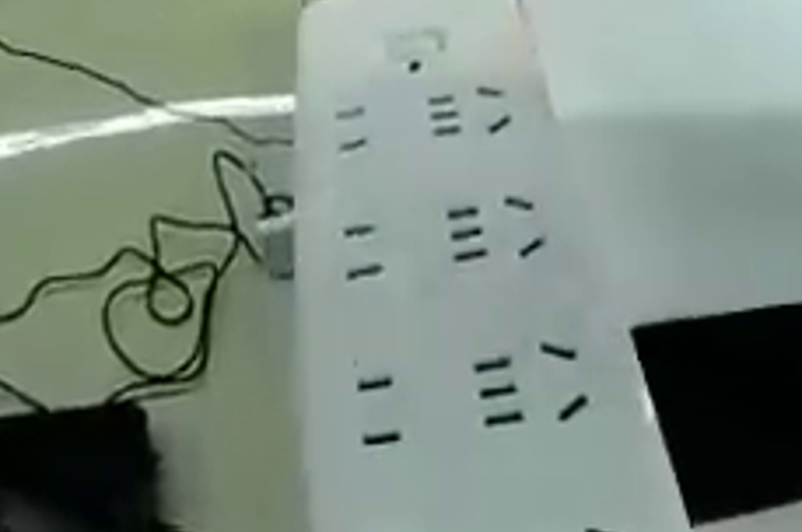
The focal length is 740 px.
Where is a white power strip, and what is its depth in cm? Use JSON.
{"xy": [488, 477], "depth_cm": 14.0}
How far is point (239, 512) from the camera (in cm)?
84.1
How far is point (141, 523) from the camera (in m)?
0.763
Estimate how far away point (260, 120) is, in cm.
125.6
